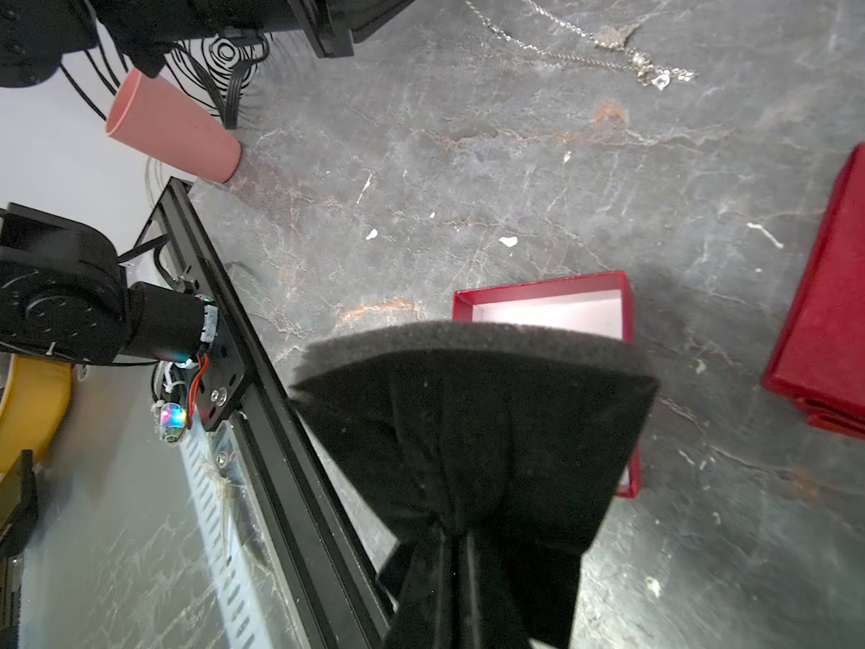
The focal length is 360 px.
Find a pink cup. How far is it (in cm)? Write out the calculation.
Position in the image: (155, 120)
Edges: (162, 161), (191, 99)
Apparent size = √((191 - 162)² + (161 - 99)²) = 68 px
True size ≈ 6.9 cm
Distance from the camera = focal length × true size / apparent size = 360 × 6.9 / 68 = 36.5 cm
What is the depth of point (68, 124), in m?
0.45
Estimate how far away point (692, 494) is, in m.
0.14
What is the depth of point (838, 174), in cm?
14.3
